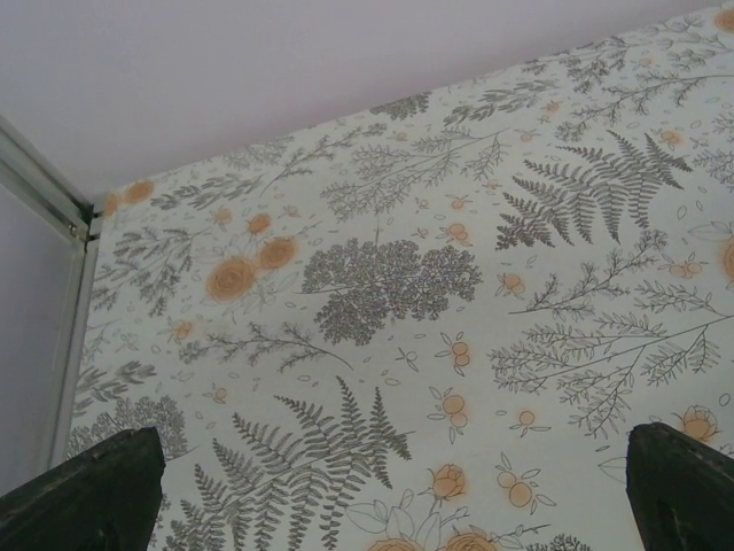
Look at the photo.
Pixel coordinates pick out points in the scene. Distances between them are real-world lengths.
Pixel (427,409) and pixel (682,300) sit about 17.4 centimetres from each other.
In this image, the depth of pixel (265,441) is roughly 31.3 centimetres.
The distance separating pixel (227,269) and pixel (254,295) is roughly 3.8 centimetres.
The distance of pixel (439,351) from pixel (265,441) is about 12.3 centimetres.
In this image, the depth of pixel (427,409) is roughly 30.1 centimetres.
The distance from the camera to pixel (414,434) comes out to 29.4 centimetres.
